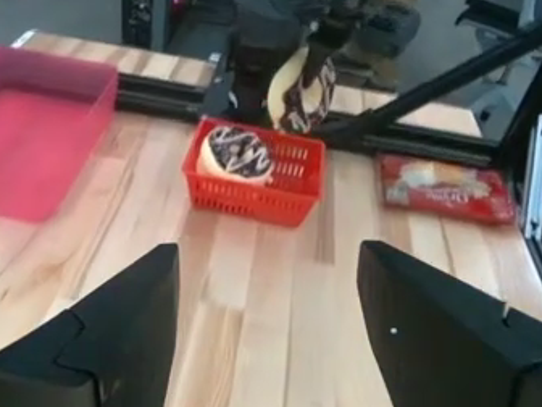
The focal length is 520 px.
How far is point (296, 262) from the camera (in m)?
0.57
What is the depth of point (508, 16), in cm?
218.7
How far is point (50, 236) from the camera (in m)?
0.56
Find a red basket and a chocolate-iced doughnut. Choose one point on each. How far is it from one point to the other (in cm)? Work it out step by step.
Red basket: at (276, 204), depth ~ 58.3 cm
Chocolate-iced doughnut: at (233, 151), depth ~ 58.6 cm
Offset across the image ~ 7.7 cm
Depth offset = 58.6 - 58.3 = 0.3 cm
Straight-line distance = sqrt(offset across the image**2 + depth offset**2) = sqrt(7.7**2 + 0.3**2) = 7.7 cm
